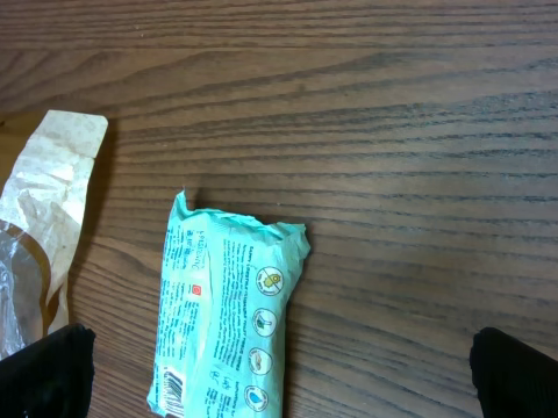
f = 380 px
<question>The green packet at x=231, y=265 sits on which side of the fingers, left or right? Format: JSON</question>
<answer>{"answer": "left"}</answer>
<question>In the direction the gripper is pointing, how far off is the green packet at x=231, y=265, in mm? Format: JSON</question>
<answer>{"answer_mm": 76}</answer>
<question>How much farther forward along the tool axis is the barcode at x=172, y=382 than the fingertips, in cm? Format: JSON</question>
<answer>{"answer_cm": 6.5}</answer>
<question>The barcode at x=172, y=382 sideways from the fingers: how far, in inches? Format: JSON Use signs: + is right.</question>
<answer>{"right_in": -2.4}</answer>
